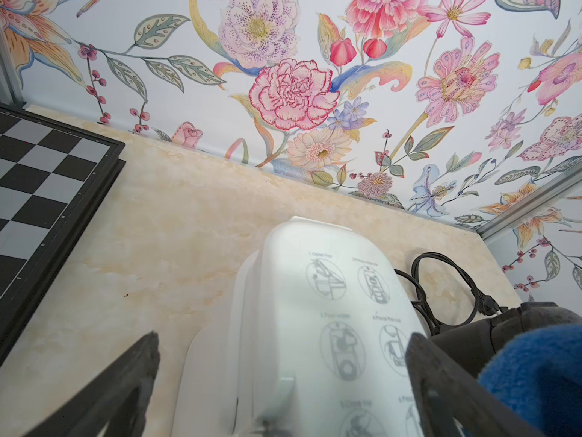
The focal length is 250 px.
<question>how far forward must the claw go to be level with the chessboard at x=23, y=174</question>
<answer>21.6 cm</answer>
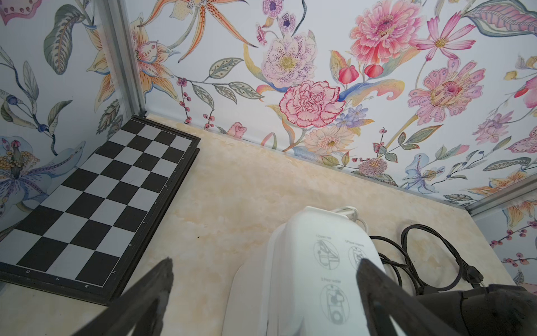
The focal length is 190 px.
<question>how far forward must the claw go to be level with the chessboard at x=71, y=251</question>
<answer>11.9 cm</answer>
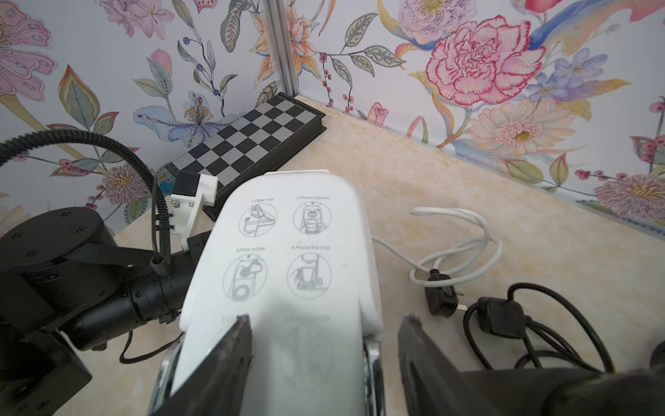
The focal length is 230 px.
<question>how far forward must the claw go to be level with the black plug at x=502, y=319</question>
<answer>12.3 cm</answer>
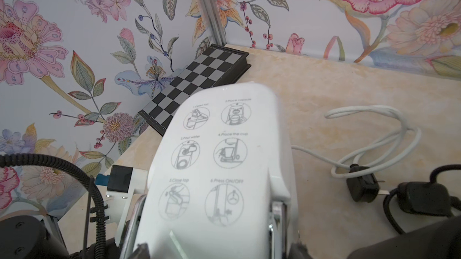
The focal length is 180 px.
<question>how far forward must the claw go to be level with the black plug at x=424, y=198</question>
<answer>12.5 cm</answer>
